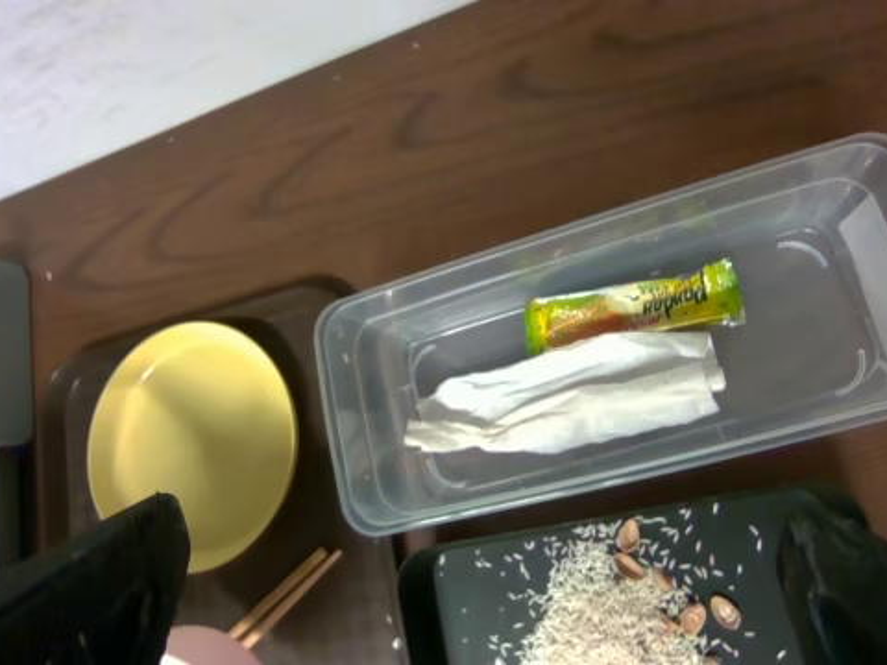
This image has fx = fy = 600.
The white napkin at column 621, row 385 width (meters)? 0.062 meters
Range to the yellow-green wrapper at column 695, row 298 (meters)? 0.364 meters
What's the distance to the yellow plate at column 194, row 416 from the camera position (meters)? 0.473 meters
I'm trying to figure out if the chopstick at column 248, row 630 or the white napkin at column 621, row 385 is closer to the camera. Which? the white napkin
